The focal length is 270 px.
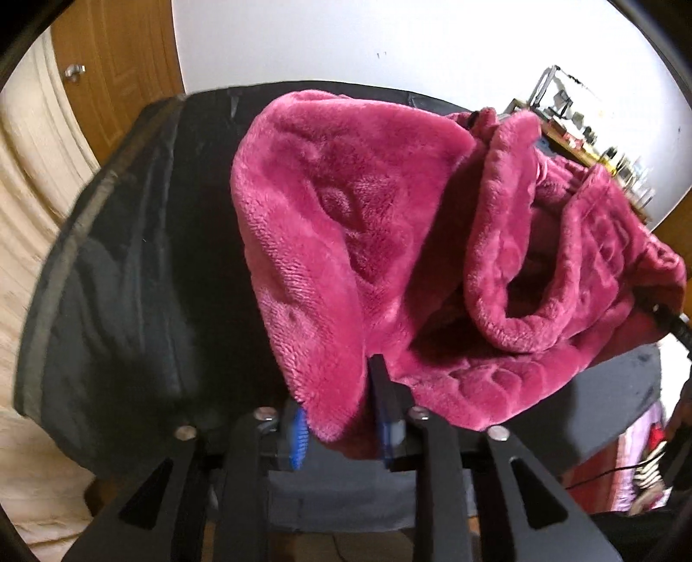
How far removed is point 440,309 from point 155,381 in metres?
0.26

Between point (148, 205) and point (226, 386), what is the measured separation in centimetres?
26.2

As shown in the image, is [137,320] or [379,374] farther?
[137,320]

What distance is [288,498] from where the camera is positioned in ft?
0.62

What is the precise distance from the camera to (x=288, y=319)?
0.298ft

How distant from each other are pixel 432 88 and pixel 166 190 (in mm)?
1611

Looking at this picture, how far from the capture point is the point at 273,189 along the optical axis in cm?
9.8

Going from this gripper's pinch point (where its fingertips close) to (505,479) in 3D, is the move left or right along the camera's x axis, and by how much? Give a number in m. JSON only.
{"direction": "right", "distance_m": 0.041}

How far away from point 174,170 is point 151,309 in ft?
0.69

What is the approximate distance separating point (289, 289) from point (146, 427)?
9.58 inches

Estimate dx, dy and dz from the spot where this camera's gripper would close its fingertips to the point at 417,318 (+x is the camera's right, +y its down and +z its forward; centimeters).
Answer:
(4.2, -2.1, 1.1)

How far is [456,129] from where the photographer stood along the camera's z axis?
0.350 feet

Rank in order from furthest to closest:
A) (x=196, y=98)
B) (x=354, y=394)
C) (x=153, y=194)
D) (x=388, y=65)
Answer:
(x=388, y=65), (x=196, y=98), (x=153, y=194), (x=354, y=394)

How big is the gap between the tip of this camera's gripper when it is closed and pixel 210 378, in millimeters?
152

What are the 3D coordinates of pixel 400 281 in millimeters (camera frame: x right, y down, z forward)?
(29, -6, 129)

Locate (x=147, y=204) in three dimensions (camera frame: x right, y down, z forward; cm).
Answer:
(-26.2, -12.0, 27.6)

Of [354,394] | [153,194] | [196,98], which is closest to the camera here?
[354,394]

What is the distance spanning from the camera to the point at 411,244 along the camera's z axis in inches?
4.96

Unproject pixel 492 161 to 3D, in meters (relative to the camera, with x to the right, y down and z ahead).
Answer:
(0.073, -0.064, 0.103)

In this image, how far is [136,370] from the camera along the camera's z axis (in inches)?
8.07

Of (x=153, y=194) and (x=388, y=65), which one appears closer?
(x=153, y=194)

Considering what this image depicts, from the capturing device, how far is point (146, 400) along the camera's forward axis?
19.7 cm

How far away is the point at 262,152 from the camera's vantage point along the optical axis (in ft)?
0.32

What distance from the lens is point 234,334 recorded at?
23.1 cm

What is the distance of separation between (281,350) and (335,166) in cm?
8.0

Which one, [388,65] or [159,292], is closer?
[159,292]

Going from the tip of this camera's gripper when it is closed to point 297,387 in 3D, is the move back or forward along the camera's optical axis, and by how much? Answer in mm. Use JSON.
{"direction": "back", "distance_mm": 44}
